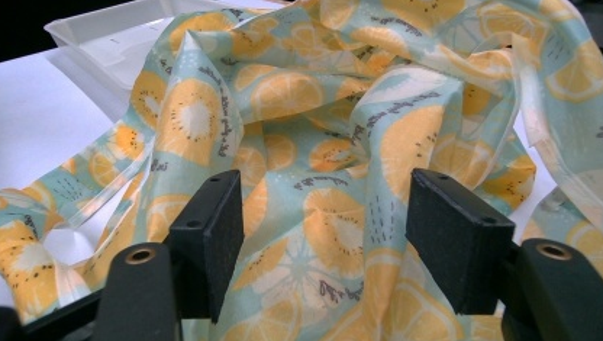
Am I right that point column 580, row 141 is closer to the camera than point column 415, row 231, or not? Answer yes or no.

no

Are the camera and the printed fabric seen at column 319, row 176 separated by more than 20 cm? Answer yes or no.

no

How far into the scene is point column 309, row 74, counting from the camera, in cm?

20.9 cm

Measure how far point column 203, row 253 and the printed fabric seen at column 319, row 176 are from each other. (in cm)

9.8 cm

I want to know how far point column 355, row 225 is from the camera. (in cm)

14.9 cm

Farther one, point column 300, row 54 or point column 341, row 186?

point column 300, row 54

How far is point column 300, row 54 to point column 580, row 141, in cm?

15.6 cm

